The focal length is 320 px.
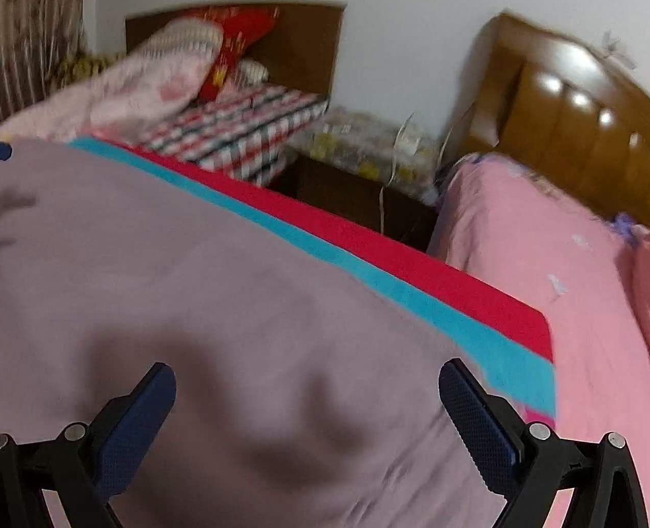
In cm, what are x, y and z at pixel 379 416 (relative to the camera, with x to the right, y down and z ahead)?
(3.6, 9.7, 18.5)

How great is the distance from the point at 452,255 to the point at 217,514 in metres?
0.576

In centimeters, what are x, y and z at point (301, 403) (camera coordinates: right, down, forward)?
(-1.4, 8.7, 18.6)

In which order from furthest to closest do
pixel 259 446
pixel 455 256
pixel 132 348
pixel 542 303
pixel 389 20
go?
pixel 389 20
pixel 455 256
pixel 542 303
pixel 132 348
pixel 259 446

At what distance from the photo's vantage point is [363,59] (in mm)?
1142

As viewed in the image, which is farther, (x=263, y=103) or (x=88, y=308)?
(x=263, y=103)

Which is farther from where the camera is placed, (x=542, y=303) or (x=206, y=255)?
(x=542, y=303)

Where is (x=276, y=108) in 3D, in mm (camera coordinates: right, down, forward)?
(-180, -602, 1112)

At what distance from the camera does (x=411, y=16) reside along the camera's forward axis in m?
0.946

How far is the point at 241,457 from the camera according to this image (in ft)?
0.490

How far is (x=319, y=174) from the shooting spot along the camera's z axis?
115.7cm

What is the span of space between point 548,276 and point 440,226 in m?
0.334

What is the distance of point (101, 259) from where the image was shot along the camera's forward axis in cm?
24.2

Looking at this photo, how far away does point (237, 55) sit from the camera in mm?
1068

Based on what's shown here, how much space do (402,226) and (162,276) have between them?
101.9 cm

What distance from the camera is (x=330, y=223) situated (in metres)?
0.335

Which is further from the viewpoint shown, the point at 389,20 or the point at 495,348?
the point at 389,20

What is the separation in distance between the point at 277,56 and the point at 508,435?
155.7cm

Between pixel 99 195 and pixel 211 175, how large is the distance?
5.75 inches

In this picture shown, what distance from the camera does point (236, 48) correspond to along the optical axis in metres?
1.047

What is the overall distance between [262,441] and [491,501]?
158mm

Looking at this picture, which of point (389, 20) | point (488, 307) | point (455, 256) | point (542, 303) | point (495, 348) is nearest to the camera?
point (495, 348)

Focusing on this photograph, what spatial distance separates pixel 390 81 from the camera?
116.5 centimetres
